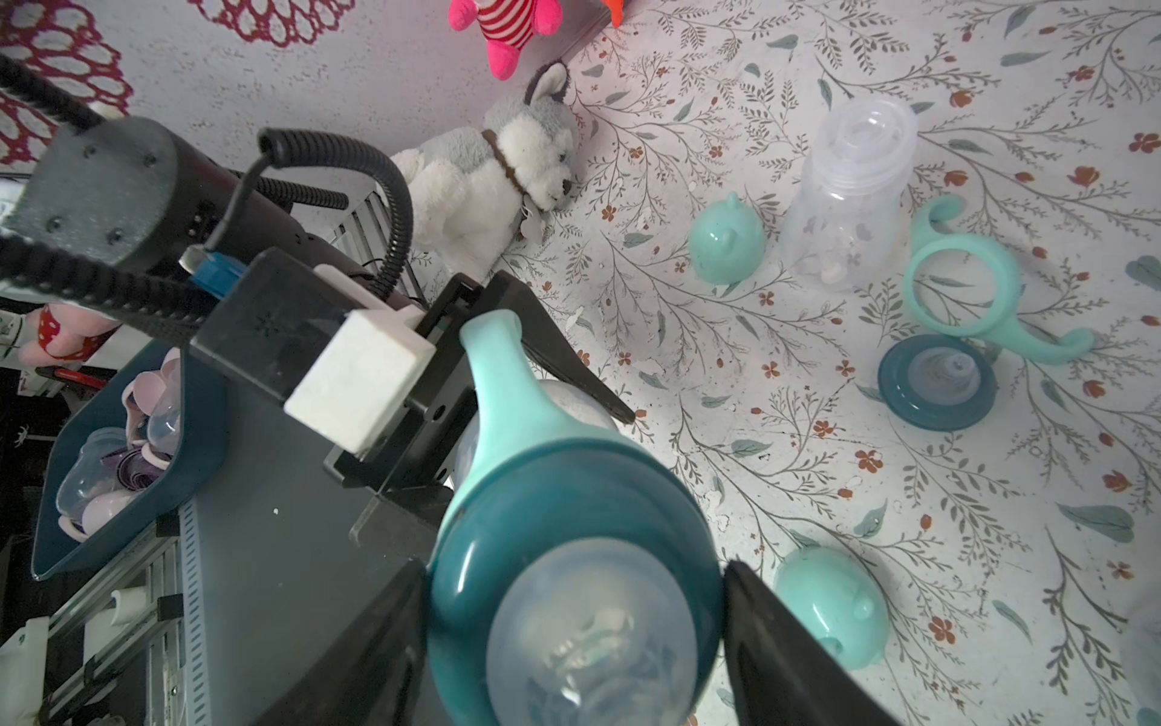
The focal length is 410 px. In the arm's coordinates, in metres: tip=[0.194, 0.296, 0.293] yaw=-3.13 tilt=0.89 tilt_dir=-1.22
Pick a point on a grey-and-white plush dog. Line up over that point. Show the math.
Grey-and-white plush dog: at (490, 177)
Where the gripper would land: (578, 587)
Gap right in the picture ≈ -0.177 m
Gap up in the picture ≈ 0.332 m
Picture right, in the arm's axes = (cos(yaw), sin(yaw)) = (cos(-3.13), sin(-3.13)) = (-1.000, -0.012)
Picture up, in the arm's axes = (-sin(yaw), cos(yaw)) = (0.012, -1.000)
Move = gap right × picture right + gap up × picture up = -0.177 × (-1.000, -0.012) + 0.332 × (0.012, -1.000) = (0.181, -0.330) m
New position = tip + move = (0.194, 0.296) + (0.181, -0.330) = (0.375, -0.034) m
Distance to move = √(0.181² + (-0.330)²) = 0.376 m
Lined up to begin with (within 0.02 m)? 0.376 ≥ 0.02, so no
